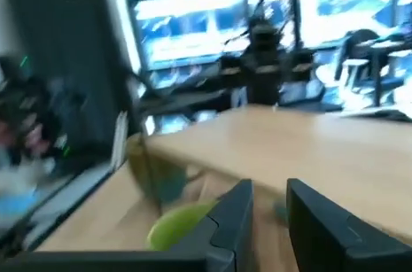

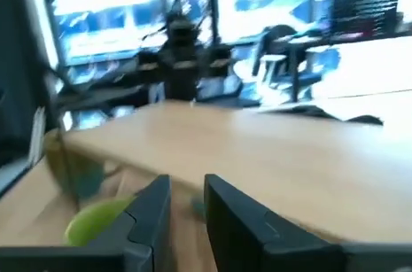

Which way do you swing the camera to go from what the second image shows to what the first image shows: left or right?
left
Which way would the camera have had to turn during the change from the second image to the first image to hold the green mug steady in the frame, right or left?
right
